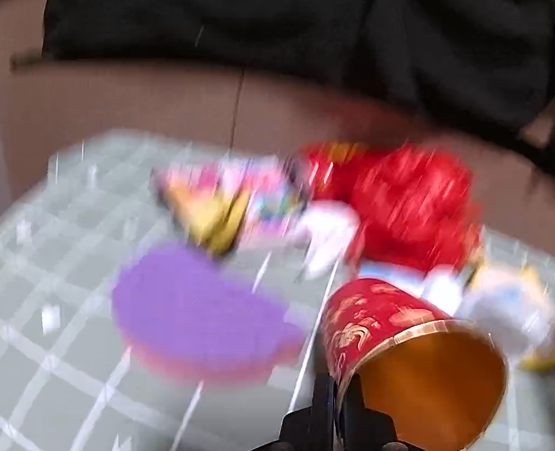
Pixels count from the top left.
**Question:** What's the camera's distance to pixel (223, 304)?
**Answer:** 0.174 m.

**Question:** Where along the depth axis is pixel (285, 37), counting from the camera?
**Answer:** 0.290 m.

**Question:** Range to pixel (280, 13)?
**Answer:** 0.275 m.

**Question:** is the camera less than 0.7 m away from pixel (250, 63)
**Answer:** Yes.

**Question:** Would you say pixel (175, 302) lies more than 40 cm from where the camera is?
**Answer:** No.

